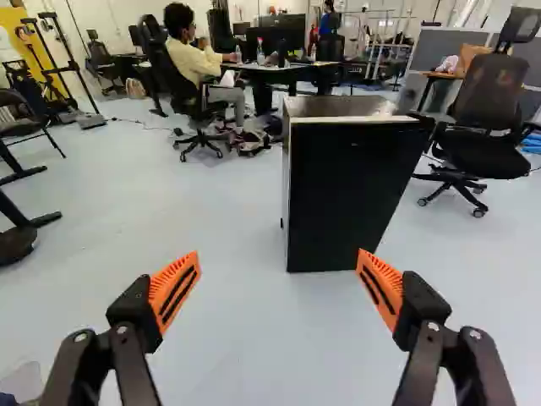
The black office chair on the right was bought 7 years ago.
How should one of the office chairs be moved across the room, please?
Roll it gently on its casters.
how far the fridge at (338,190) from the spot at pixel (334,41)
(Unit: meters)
Approximately 2.61 metres
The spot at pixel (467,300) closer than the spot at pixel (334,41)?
Yes
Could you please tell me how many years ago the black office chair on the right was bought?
It was bought 7 years ago.
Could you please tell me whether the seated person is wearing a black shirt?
No, it's pale yellow.
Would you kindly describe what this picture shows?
Two orange-tipped gripper fingers point into a workspace with a pale floor, a black box-shaped cabinet or appliance, office chairs, and a person sitting at a desk in the background.
